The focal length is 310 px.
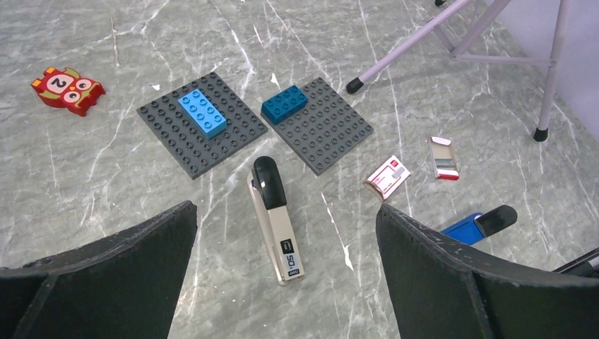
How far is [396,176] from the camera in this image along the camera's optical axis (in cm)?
44.8

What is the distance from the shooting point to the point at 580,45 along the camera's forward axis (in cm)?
61.7

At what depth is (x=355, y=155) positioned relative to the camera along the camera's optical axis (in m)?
0.465

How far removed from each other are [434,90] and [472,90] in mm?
89

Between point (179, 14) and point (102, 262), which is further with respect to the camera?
point (179, 14)

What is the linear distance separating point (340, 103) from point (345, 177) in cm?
12.7

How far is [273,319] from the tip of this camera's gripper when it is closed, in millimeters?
247

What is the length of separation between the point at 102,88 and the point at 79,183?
0.138 meters

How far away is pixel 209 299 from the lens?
0.339 meters

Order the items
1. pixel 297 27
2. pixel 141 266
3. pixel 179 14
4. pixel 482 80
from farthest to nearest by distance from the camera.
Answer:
1. pixel 482 80
2. pixel 297 27
3. pixel 179 14
4. pixel 141 266

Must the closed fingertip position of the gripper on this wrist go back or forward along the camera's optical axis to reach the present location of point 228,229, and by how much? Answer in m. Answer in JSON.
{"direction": "forward", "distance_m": 0.228}

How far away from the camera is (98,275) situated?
0.248 ft

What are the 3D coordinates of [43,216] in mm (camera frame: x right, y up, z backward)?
(-288, -51, -340)

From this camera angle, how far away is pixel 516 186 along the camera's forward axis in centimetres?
50.6

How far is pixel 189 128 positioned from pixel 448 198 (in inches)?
15.55

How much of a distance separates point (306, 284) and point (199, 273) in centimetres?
12.6

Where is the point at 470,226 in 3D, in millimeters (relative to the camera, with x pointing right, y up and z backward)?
(225, -72, -396)

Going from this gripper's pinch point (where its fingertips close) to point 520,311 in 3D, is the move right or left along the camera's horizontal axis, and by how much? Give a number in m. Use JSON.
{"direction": "right", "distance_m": 0.046}

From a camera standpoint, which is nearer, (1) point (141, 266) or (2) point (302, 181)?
(1) point (141, 266)

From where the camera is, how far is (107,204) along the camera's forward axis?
36.0 centimetres

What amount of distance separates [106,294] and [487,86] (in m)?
0.709

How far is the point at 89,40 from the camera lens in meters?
0.454

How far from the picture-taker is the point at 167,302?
4.56 inches

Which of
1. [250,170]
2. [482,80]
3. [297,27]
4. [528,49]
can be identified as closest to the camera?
[250,170]

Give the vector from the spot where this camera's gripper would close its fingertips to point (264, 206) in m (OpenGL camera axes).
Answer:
(-0.037, -0.027, -0.235)

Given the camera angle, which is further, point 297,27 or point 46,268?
point 297,27

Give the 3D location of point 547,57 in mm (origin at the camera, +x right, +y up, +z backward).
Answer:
(557, 255, -676)
